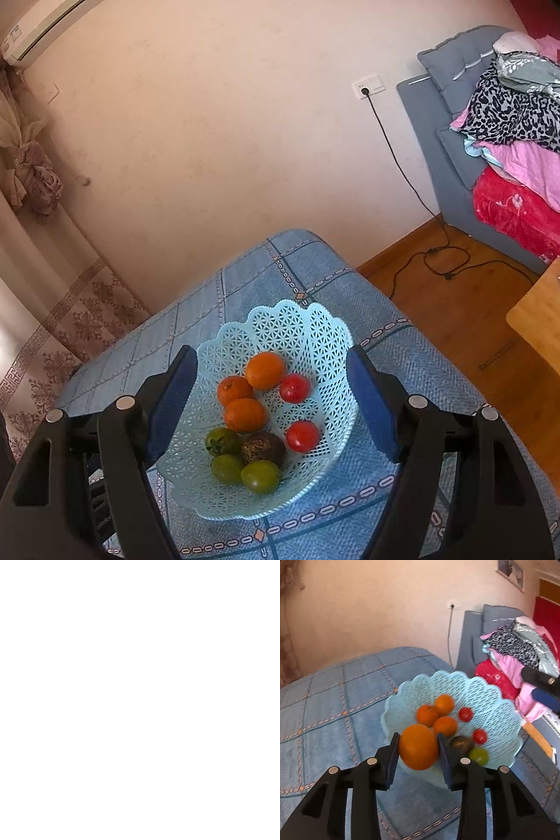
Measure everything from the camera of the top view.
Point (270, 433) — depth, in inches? roughly 7.9 in
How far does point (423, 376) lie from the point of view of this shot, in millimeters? roughly 188 mm
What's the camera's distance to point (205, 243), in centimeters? roughly 118.7 cm
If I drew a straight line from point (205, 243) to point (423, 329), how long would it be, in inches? roughly 41.1 in
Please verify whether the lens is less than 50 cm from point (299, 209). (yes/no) no
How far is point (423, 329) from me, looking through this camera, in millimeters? roughly 988 mm
